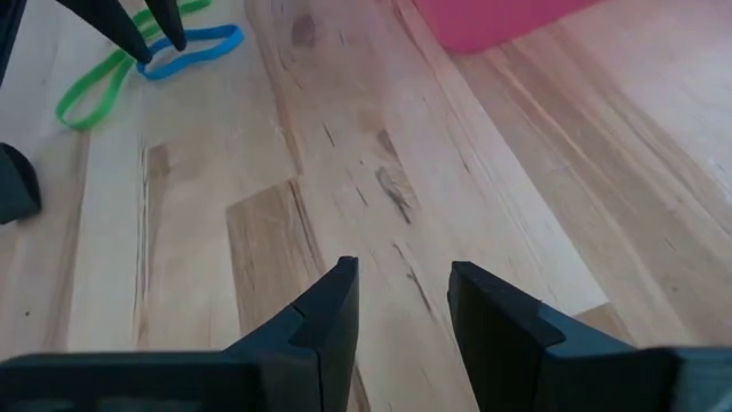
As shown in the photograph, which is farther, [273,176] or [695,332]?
[273,176]

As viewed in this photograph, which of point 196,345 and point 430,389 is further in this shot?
point 196,345

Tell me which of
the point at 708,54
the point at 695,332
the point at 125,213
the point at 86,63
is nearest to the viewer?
the point at 695,332

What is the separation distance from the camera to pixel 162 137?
0.720ft

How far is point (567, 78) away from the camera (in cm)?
16.4

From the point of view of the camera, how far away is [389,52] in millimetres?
201

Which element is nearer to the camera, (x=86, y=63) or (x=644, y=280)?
(x=644, y=280)

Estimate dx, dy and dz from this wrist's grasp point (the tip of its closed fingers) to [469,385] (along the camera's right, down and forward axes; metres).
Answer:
(0.021, 0.040, 0.012)

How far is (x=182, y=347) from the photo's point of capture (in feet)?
0.508

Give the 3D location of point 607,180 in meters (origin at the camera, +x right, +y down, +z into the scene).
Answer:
(0.089, -0.010, 0.139)

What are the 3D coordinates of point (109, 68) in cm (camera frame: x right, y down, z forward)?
(-19.2, -10.2, 26.9)

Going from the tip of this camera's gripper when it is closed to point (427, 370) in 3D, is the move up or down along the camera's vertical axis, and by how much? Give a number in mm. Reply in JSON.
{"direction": "down", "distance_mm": 37}

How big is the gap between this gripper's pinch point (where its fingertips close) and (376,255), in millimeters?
42

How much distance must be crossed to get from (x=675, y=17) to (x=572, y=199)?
103mm

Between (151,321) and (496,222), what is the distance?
0.155 m

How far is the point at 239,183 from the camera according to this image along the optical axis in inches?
7.38

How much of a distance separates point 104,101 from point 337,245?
0.678 ft

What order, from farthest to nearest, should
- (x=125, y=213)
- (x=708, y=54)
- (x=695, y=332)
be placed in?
(x=125, y=213), (x=708, y=54), (x=695, y=332)

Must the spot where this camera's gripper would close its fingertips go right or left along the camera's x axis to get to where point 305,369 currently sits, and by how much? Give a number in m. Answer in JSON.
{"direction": "left", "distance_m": 0.020}

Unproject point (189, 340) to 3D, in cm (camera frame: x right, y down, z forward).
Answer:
(-7.7, 5.6, 15.6)

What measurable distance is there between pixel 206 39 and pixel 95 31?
0.422 feet

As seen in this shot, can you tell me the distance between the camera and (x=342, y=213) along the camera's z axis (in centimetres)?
16.3

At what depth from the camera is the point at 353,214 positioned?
161mm

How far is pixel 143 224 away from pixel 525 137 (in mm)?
191

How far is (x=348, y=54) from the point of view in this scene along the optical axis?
0.209 metres

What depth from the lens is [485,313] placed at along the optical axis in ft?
0.256

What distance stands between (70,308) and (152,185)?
71 mm
